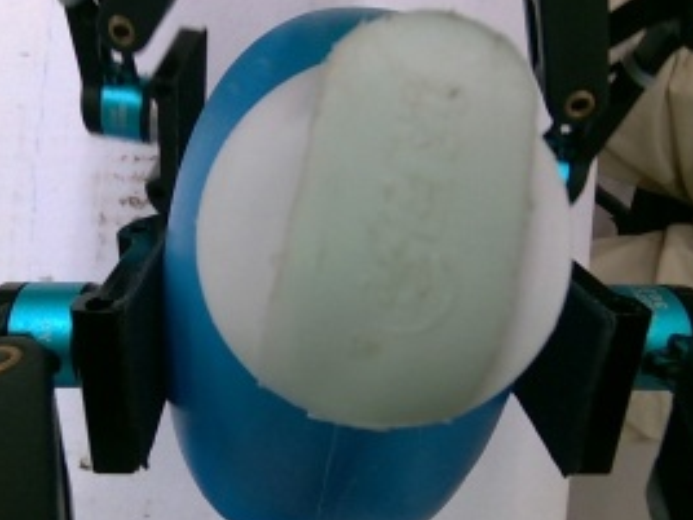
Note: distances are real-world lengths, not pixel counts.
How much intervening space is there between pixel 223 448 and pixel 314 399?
0.03 metres

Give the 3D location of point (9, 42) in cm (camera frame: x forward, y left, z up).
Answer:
(28.6, 18.6, 12.0)

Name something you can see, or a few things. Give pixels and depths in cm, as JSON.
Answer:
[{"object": "white cap", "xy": [383, 213], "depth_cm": 6.0}]

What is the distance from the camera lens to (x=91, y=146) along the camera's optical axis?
0.29m

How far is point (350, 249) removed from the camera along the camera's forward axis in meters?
0.06

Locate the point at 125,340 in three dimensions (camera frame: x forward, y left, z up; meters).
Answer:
(0.075, 0.030, -0.011)

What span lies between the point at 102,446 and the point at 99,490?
25.6 cm

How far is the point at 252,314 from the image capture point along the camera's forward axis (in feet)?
0.22

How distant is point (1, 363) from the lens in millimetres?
66

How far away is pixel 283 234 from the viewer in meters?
0.06

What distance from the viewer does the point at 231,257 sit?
6.7 centimetres

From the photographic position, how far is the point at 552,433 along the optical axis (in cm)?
9.5

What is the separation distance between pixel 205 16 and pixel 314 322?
0.914 ft

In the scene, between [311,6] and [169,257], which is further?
[311,6]

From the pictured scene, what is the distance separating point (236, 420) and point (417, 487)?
3.0 centimetres

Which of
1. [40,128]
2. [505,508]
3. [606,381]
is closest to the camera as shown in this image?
[606,381]

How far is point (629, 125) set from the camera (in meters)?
0.46
